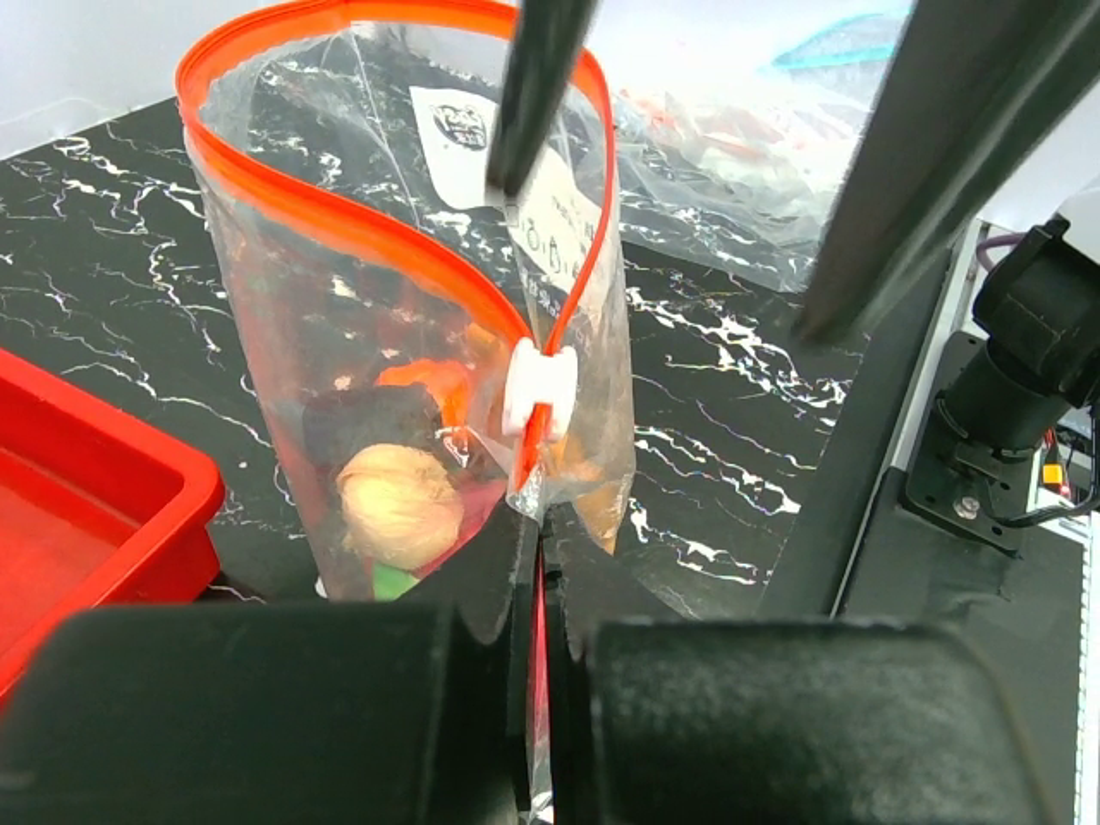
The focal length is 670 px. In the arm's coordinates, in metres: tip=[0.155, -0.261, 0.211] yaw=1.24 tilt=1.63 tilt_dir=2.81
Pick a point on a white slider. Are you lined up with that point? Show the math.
White slider: at (542, 389)
Spot straight below the gripper: (506, 774)
Gap right in the image ≈ -0.004 m
Gap up in the image ≈ -0.013 m (measured parallel to the ground, though from here the point appears above the landing spot)
Image right, in the arm's axes = (cos(yaw), sin(yaw)) = (cos(1.24), sin(1.24)) = (0.325, 0.946)
Image up, in the arm's axes = (-sin(yaw), cos(yaw)) = (-0.946, 0.325)
Move = gap right · image right + gap up · image up = -0.004 · (0.325, 0.946) + (-0.013) · (-0.946, 0.325) = (0.011, -0.008) m
New position = tip + move = (0.155, -0.261) + (0.011, -0.008) = (0.166, -0.269) m
Length of the move = √(0.011² + (-0.008)²) = 0.014 m
Lined up (within 0.02 m)? 0.014 < 0.02, so yes
